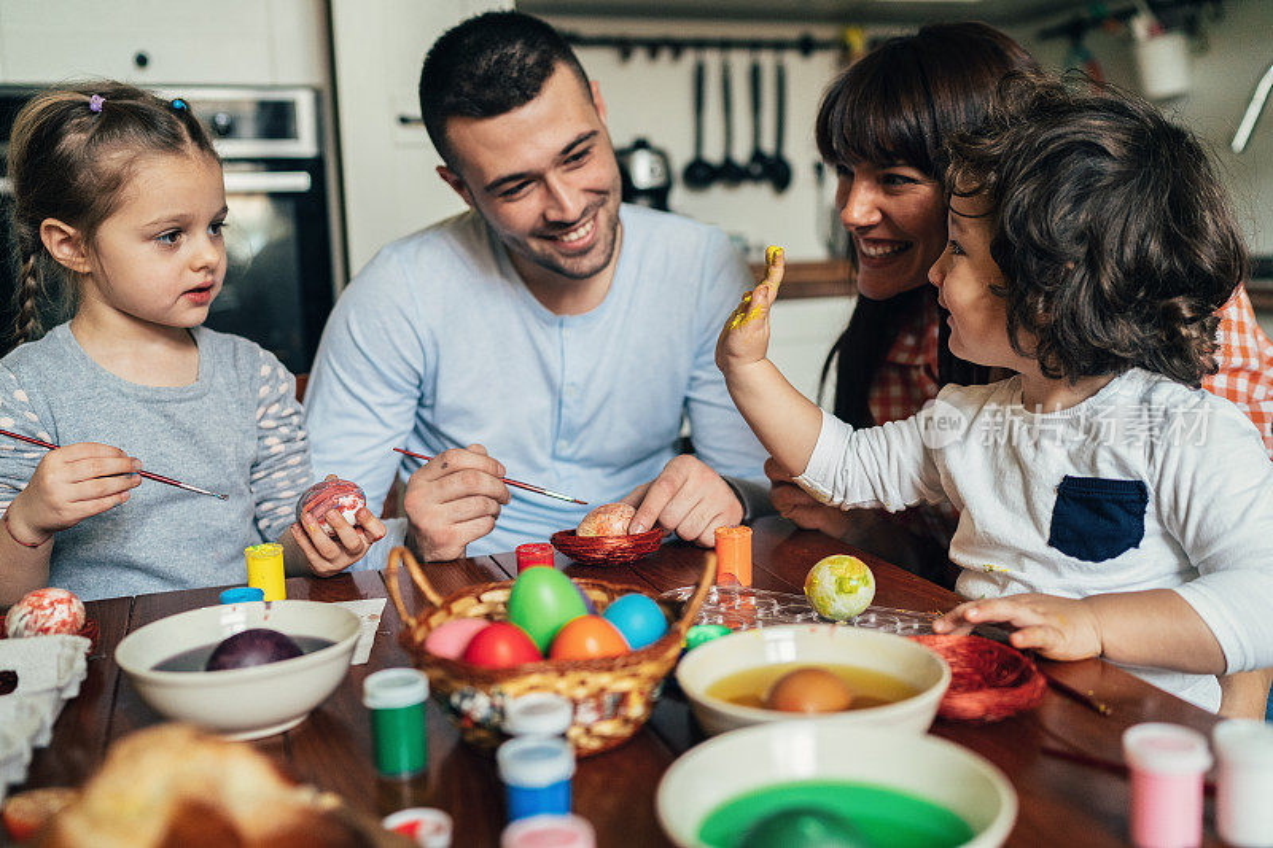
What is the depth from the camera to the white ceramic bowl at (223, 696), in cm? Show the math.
Edges: (114, 656), (359, 639)
Real size across the view ≈ 18.9 cm
Size in pixels = √((359 − 114)² + (656 − 639)²) = 246 px
Focal length ≈ 1060 px
Depth = focal length × real size / size in pixels = 1060 × 18.9 / 246 = 81.4 cm
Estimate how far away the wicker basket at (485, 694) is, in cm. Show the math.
Edges: (384, 572), (715, 581)
Real size across the view ≈ 24.0 cm
Size in pixels = √((715 − 384)² + (581 − 572)²) = 331 px
Depth = focal length × real size / size in pixels = 1060 × 24.0 / 331 = 76.9 cm
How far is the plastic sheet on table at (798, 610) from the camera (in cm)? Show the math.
Edges: (666, 601), (938, 613)
Real size across the view ≈ 28.5 cm
Size in pixels = √((938 − 666)² + (613 − 601)²) = 272 px
Depth = focal length × real size / size in pixels = 1060 × 28.5 / 272 = 111.1 cm
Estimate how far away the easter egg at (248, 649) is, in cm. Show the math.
Edges: (205, 667), (302, 649)
Real size across the view ≈ 7.8 cm
Size in pixels = √((302 − 205)² + (667 − 649)²) = 99 px
Depth = focal length × real size / size in pixels = 1060 × 7.8 / 99 = 83.5 cm
